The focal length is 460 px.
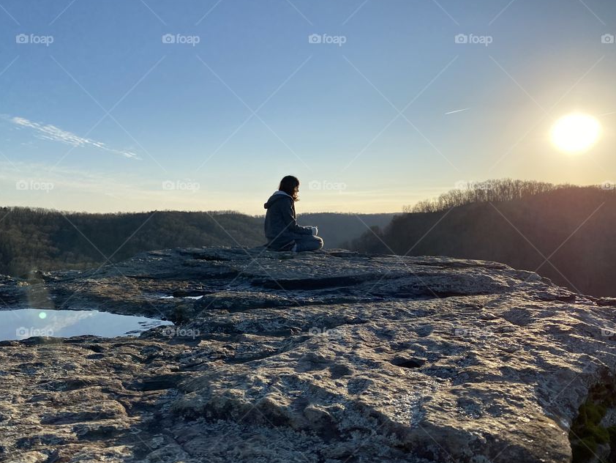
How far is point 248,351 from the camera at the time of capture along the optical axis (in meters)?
3.03

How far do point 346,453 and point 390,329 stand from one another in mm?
1449

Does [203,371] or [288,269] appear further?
[288,269]

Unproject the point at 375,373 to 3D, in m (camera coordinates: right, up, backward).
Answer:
(0.34, -0.71, -2.32)

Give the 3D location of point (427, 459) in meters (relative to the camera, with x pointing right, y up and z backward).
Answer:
(0.45, -0.85, -1.71)

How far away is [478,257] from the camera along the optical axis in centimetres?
2333

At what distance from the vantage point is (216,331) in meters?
3.54

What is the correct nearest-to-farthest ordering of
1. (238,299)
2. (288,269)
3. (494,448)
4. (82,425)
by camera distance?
(494,448) → (82,425) → (238,299) → (288,269)

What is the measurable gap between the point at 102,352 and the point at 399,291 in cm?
301

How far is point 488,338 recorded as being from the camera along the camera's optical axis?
2846 mm

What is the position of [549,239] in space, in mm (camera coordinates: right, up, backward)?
(11893, -388, -22587)

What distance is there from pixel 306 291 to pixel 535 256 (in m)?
20.9

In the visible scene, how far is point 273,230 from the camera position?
8.50 meters

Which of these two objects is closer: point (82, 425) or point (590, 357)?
point (82, 425)

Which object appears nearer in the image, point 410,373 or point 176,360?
point 410,373

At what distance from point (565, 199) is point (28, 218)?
37.8 metres

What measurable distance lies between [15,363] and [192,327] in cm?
119

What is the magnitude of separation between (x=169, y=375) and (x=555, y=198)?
26.0m

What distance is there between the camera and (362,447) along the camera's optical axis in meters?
1.79

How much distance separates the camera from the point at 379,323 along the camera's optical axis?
331cm

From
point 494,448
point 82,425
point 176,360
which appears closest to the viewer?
point 494,448

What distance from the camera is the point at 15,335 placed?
11.9 ft

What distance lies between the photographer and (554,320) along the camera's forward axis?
10.1 feet
